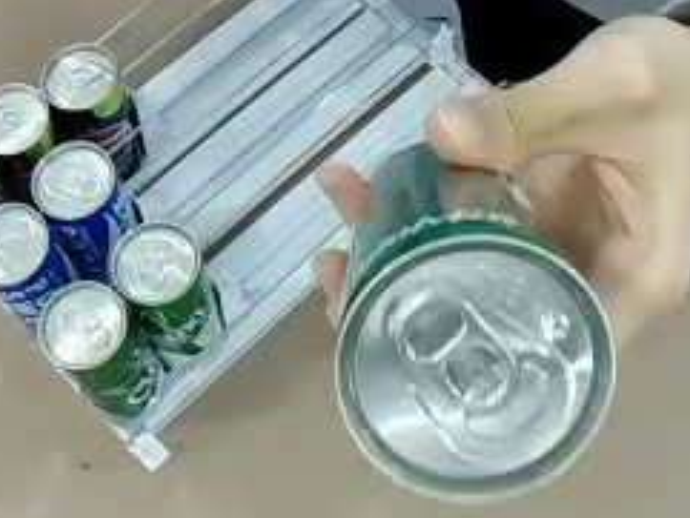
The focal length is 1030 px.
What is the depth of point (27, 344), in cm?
69.3
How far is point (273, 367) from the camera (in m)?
0.70
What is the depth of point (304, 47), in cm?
78.3
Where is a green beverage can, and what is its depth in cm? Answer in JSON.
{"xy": [84, 327], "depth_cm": 55.5}
